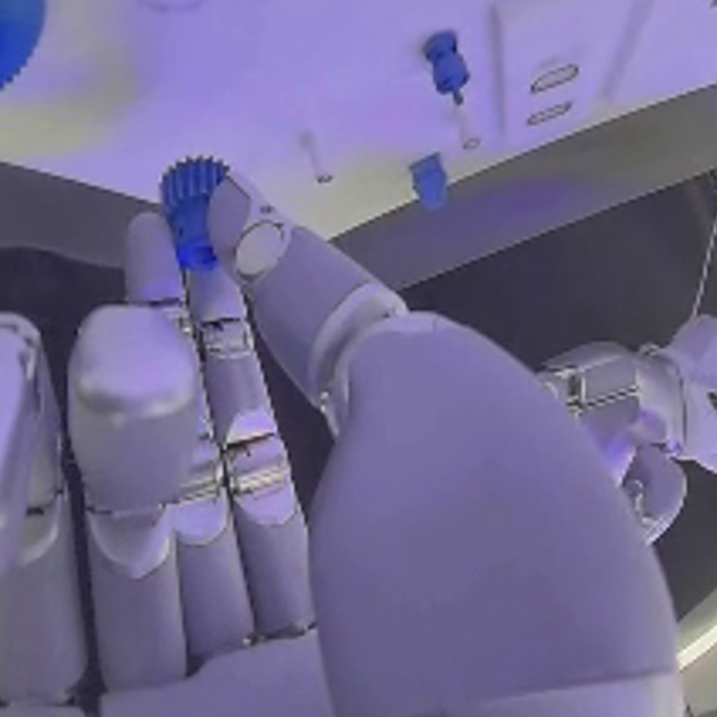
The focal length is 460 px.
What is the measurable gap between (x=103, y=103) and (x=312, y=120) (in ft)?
0.287

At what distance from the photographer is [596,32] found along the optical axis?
0.524 ft

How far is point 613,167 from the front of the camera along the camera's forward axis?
1.297 ft

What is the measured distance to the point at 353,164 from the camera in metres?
0.238

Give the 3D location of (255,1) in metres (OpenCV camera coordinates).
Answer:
(-0.028, -0.080, 0.111)

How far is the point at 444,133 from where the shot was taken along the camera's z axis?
9.28 inches

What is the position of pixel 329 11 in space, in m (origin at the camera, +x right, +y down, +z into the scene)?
(-0.008, -0.085, 0.125)

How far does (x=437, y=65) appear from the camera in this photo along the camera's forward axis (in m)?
0.153

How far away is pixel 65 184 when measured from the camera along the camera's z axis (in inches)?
6.07

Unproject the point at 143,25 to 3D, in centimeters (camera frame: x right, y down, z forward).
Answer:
(-5.7, -7.2, 10.2)

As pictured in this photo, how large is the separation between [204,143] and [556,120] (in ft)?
0.628

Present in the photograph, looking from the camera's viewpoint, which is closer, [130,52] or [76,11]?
[76,11]

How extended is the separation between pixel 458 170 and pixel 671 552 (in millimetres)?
1332

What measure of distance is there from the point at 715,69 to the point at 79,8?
320mm

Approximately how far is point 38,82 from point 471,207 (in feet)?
1.182

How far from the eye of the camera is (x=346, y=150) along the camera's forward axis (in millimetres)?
218

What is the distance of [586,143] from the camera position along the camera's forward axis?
31.2cm

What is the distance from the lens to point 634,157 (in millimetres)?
380

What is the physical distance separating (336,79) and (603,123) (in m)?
0.219
